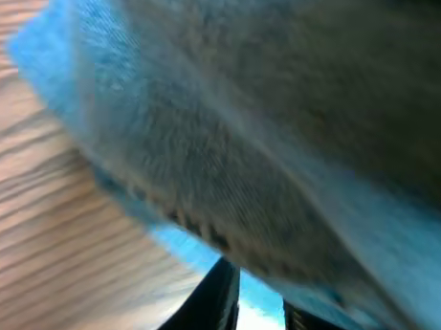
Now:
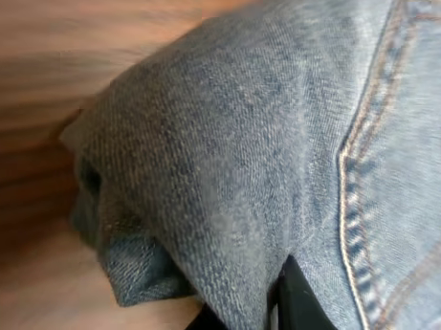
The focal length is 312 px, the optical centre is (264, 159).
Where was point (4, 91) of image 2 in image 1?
out of view
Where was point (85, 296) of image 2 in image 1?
out of view
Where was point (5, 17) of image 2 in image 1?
out of view
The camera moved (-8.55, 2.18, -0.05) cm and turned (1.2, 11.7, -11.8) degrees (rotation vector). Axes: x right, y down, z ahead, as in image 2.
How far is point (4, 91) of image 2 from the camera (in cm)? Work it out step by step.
Match in image 1: out of view, so can't triangulate
Depth ≈ 9.7 cm
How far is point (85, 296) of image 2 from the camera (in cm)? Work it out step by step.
Match in image 1: out of view, so can't triangulate
Depth ≈ 11.4 cm
